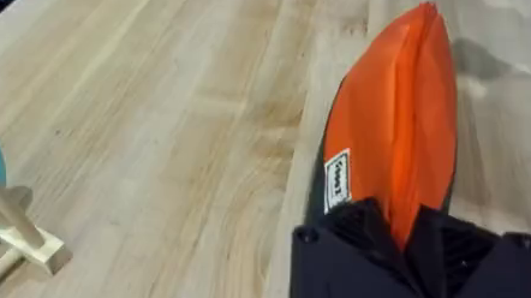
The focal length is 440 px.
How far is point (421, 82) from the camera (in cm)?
20.5
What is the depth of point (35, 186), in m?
0.293
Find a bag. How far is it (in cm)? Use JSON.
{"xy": [399, 113], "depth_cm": 19.3}
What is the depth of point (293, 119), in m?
0.344
